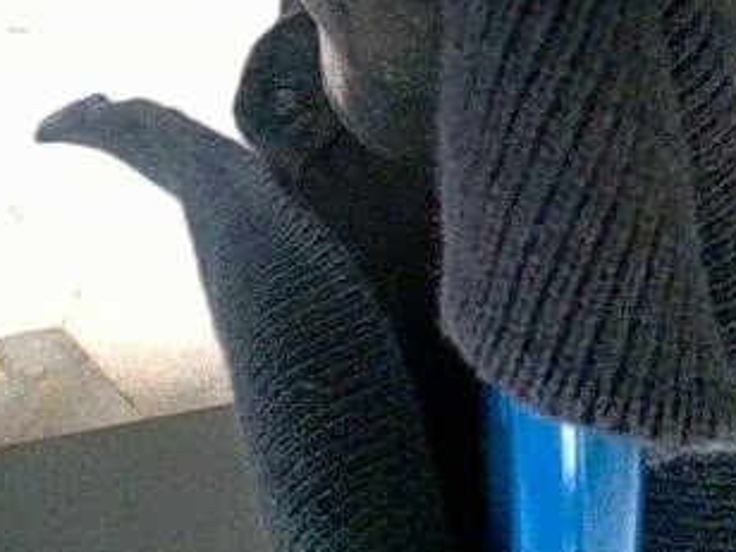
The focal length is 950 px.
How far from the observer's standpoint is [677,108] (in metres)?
0.058

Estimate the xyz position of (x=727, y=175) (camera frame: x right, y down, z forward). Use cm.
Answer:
(2.4, -0.7, 6.1)

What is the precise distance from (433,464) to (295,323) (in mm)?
19

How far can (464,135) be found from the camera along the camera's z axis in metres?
0.055

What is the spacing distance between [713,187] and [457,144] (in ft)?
0.063

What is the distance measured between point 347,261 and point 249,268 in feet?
0.034

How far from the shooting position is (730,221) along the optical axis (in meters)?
0.063

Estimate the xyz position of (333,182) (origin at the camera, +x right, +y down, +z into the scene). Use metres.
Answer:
(-0.003, -0.010, 0.098)

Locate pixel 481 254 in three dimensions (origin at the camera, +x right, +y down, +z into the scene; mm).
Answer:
(7, -1, 56)

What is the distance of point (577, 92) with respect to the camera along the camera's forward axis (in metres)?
0.051

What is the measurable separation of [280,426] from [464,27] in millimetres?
49

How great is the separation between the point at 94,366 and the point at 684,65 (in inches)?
44.01

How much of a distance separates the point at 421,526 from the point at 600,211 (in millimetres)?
45

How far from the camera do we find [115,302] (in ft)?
3.468

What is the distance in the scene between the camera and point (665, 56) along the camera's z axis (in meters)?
0.052

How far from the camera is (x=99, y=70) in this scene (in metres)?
0.873

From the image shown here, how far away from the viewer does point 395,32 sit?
65mm

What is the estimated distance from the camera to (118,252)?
3.313ft
